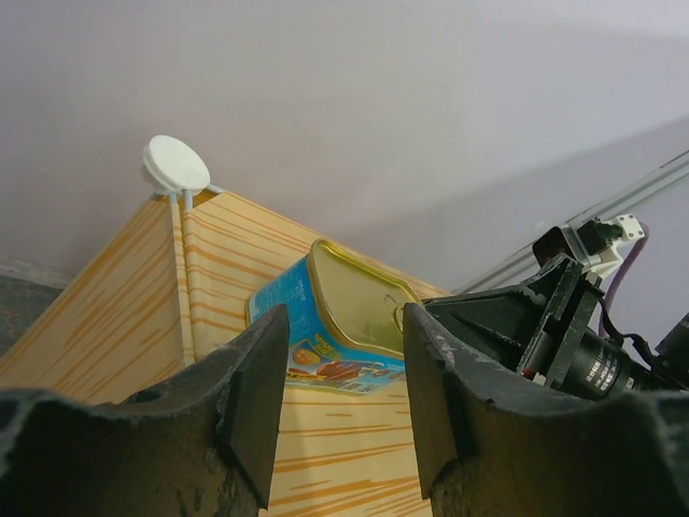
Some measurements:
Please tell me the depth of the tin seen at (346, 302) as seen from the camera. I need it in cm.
19
